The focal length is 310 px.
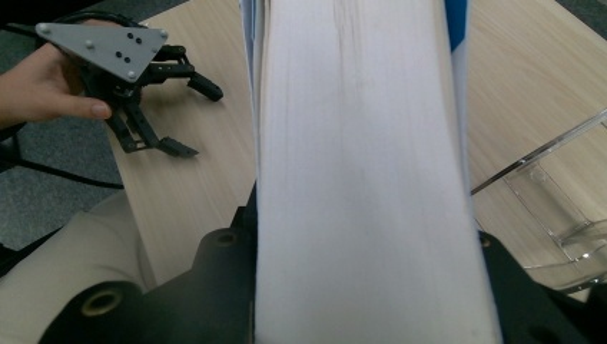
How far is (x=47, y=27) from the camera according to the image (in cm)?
23.2

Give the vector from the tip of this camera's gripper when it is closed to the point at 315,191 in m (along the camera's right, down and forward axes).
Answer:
(-0.006, -0.004, -0.041)

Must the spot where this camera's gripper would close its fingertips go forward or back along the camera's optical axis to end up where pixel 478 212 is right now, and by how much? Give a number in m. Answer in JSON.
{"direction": "forward", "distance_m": 0.206}

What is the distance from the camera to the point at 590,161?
1.087 ft

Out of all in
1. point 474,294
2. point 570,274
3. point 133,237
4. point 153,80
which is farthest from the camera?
point 133,237

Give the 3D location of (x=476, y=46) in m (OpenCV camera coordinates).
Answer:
(0.222, -0.161, 0.394)

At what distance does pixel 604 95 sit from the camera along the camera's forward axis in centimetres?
35.9

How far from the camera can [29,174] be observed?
1.143 m

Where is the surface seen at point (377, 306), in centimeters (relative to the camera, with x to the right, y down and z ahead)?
(1.5, 2.7, 6.3)

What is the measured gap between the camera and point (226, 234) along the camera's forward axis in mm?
80

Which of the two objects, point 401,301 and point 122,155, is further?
point 122,155

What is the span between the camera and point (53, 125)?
120.4cm

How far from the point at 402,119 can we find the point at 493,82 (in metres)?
0.376

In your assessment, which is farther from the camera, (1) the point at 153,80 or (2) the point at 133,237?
(2) the point at 133,237

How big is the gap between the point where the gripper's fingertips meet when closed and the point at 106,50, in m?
0.248

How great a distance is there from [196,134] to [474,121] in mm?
328

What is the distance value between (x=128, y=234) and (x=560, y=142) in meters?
0.462

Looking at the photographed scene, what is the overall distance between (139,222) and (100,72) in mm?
158

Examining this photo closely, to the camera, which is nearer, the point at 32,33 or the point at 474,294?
the point at 474,294

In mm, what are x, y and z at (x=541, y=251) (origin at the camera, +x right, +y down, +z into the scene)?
(235, 77, 302)

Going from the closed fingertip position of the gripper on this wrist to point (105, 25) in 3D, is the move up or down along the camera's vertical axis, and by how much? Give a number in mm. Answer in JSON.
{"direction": "up", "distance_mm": 140}

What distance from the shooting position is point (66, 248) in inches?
15.78

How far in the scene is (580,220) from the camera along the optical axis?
309 mm

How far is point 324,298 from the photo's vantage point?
6.4cm

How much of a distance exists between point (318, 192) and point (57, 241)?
48.3 centimetres

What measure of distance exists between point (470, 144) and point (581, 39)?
215 millimetres

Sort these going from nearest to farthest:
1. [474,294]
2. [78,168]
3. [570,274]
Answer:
[474,294] < [570,274] < [78,168]
